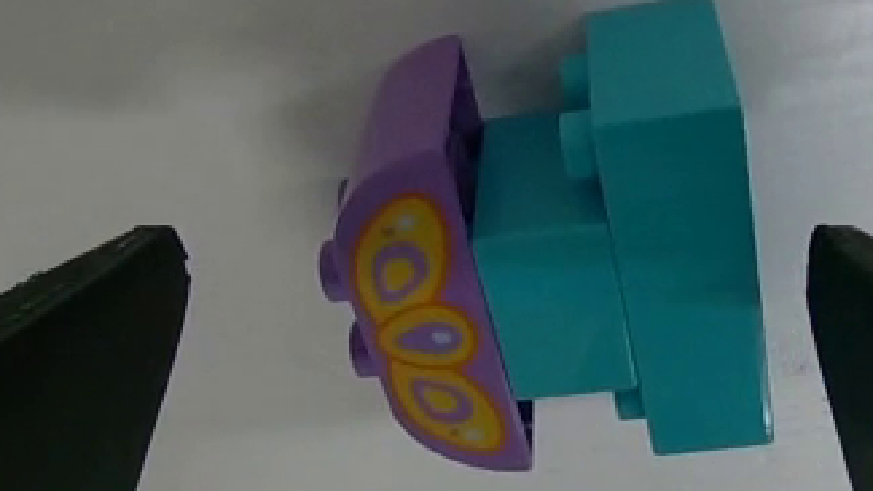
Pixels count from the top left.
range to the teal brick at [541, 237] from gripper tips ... 1.4 centimeters
